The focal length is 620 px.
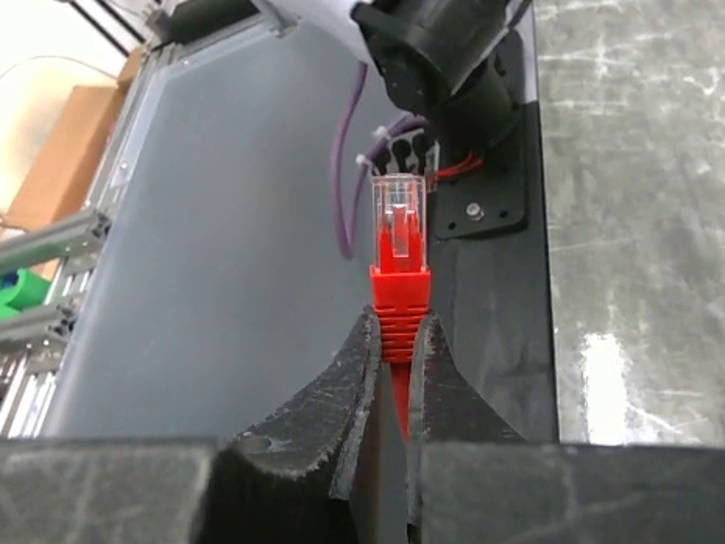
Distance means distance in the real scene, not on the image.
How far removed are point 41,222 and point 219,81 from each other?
20.97 inches

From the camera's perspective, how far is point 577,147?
0.43 metres

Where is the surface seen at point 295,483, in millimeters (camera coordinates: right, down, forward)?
(-5, 15, 45)

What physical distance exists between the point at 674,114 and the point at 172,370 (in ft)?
1.49

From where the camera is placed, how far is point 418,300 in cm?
13.8

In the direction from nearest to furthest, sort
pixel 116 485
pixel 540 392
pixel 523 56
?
pixel 116 485, pixel 540 392, pixel 523 56

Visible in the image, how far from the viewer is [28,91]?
4.243 feet

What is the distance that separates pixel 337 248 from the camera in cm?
51.5

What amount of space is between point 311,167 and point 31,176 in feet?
2.82

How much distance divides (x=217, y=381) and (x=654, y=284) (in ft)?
1.14

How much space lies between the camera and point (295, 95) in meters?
0.66

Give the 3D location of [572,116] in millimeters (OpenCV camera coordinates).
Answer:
(157, -117, 442)

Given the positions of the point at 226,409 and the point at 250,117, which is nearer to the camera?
the point at 226,409

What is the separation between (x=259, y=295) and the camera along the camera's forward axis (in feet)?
1.77

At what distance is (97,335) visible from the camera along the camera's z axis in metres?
0.65

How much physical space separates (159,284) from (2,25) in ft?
5.85

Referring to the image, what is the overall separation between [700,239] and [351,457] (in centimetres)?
34.6

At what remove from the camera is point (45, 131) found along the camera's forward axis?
1.28 metres

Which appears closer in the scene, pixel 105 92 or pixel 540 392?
pixel 540 392

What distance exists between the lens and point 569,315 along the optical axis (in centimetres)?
37.2

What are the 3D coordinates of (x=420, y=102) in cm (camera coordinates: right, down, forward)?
(3.8, -11.2, 39.8)

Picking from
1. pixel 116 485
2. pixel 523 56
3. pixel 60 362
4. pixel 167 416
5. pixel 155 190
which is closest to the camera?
pixel 116 485
